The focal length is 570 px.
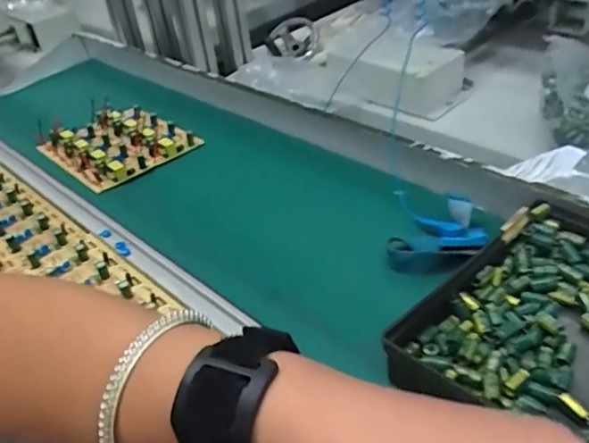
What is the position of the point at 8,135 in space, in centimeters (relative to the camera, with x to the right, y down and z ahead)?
(-37.9, -11.4, 75.6)

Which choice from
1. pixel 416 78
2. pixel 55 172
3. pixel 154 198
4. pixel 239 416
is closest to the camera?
pixel 239 416

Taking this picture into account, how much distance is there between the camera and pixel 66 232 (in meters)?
0.50

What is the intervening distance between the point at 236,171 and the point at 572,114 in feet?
1.29

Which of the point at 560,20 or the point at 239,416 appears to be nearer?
the point at 239,416

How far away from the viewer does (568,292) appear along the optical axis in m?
0.35

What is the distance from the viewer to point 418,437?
18.5 cm

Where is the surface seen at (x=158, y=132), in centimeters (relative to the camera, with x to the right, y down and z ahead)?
(-14.1, -9.2, 59.3)

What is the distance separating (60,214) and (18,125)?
0.29 m

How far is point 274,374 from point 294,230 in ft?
1.00

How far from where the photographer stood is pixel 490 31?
0.98 metres

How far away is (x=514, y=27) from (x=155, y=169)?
0.73 meters

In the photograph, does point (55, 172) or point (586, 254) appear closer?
point (586, 254)

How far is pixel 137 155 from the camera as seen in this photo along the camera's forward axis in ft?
1.86

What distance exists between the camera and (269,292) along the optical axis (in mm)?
506

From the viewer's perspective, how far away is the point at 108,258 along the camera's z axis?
1.524 feet

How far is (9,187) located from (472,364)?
0.49m

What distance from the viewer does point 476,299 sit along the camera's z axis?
0.34 m

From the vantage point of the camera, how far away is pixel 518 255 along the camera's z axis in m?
0.36

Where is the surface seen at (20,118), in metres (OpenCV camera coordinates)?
(-0.356, -0.134, 0.743)

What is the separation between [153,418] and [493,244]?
0.23 m

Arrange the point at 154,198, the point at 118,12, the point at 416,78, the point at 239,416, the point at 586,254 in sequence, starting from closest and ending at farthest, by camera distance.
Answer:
the point at 239,416 → the point at 586,254 → the point at 154,198 → the point at 416,78 → the point at 118,12
